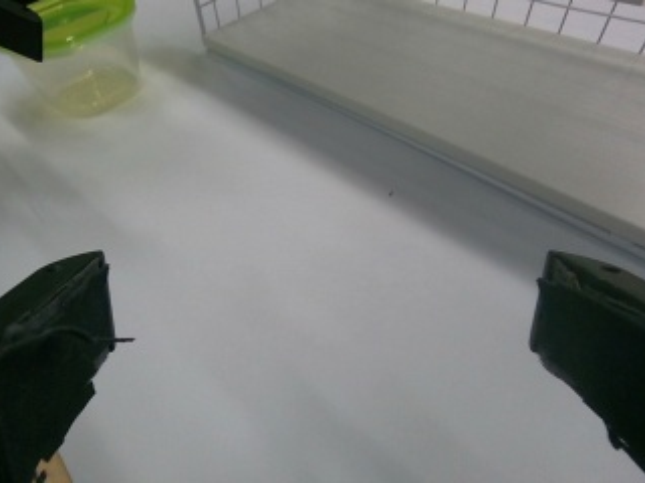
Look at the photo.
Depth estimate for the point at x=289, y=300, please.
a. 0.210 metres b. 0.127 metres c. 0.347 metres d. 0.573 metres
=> a
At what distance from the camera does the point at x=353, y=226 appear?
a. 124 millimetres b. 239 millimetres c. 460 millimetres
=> b
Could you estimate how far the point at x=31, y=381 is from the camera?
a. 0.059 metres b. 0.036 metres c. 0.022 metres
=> a
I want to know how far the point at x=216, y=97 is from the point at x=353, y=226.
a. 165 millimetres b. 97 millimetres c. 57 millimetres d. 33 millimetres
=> a
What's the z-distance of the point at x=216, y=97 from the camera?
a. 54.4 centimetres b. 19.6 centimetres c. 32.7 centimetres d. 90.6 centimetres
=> c
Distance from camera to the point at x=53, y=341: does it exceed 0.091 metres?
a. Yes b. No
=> b
